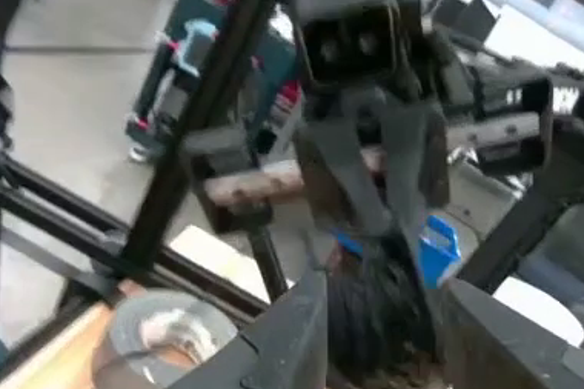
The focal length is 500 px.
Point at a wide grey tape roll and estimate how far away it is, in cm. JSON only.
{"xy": [162, 319], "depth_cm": 49.6}
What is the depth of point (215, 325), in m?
0.52
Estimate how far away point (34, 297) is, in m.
1.45
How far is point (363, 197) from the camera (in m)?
0.21
